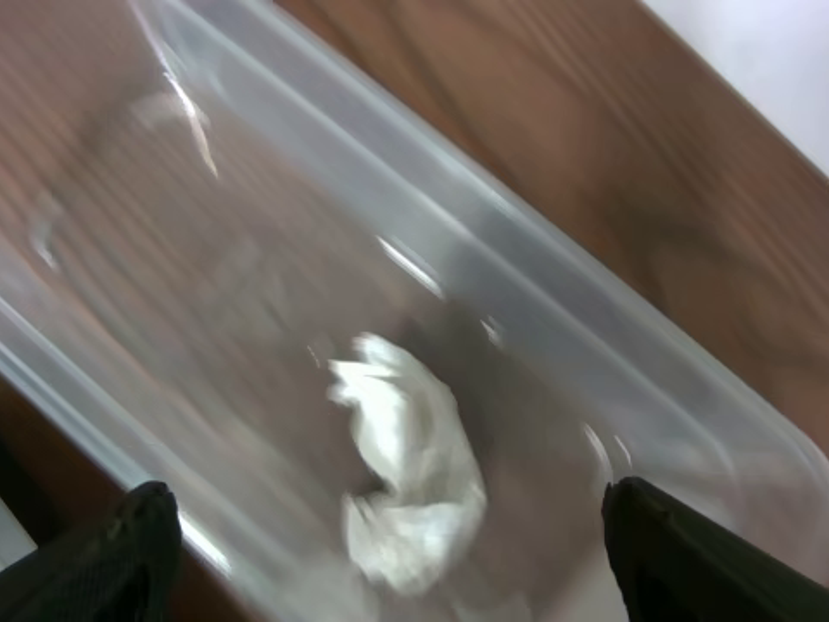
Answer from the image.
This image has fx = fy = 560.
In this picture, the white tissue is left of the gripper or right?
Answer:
right
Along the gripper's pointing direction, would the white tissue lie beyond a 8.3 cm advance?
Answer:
yes
